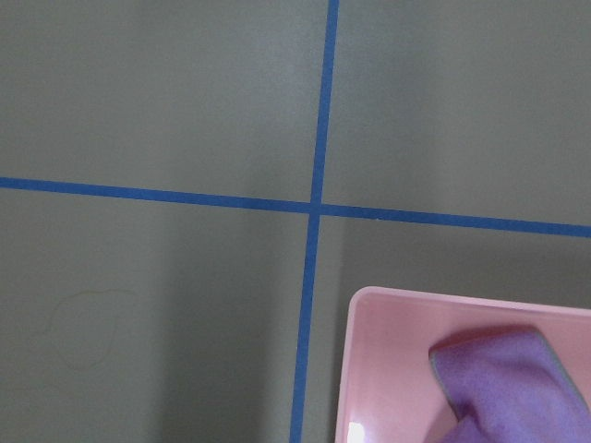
### What distance is the point at (517,137) from the camera at in centimeters?
38.9 centimeters.

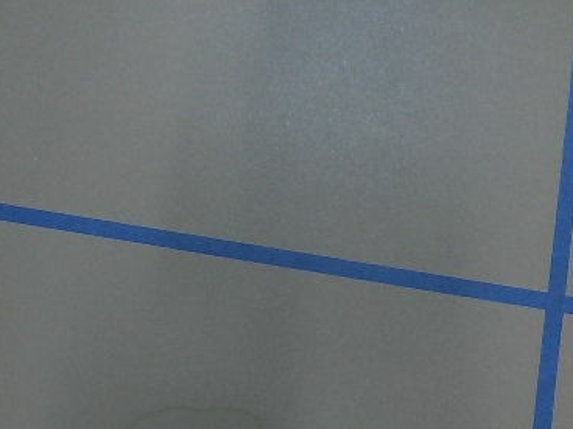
### What distance is the point at (19,352) from the camera at in centimeters?
40.4 centimeters.

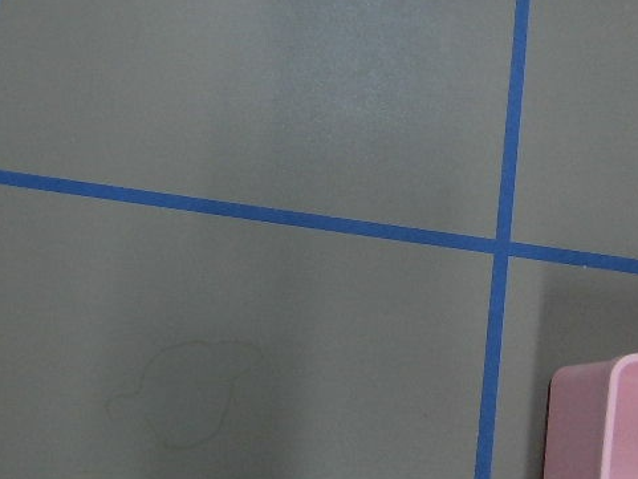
### What distance is the point at (324,153) from the camera at in centimeters?
43.9 centimeters.

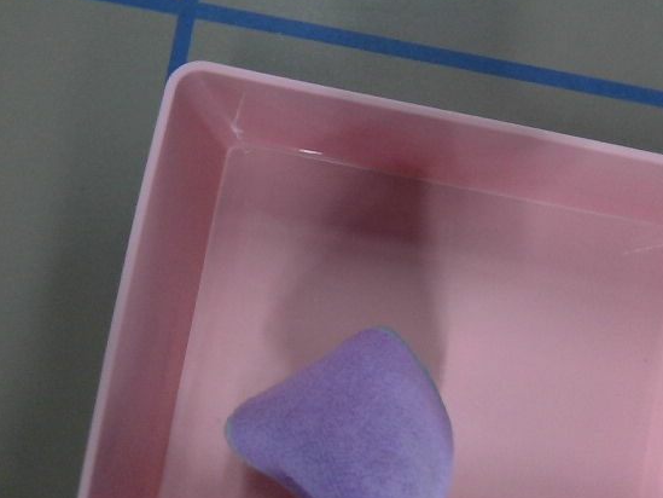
### What distance is the point at (188,435) from the camera at in centimeters?
32.9 centimeters.

